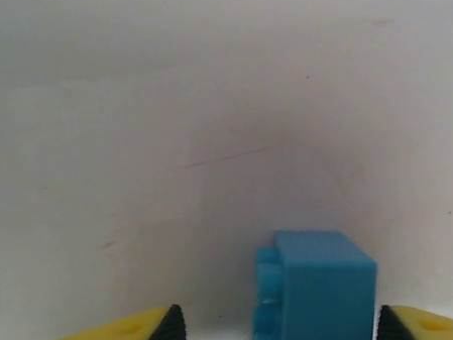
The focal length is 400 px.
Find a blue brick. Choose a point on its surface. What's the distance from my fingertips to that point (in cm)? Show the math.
Where the fingertips would meet: pixel (280, 325), depth ~ 9.4 cm
Blue brick: pixel (313, 329), depth ~ 8.4 cm
Forward = object depth - fingertip depth = 8.4 - 9.4 = -1.0 cm
Right of the fingertips ~ 0.7 cm
Down from the fingertips ~ -0.3 cm
Straight-line distance = sqrt(forward**2 + right**2 + down**2) = sqrt((-1.0)**2 + 0.7**2 + (-0.3)**2) = 1.3 cm
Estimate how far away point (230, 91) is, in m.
0.108
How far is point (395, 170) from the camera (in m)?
0.113
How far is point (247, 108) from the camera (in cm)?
10.8
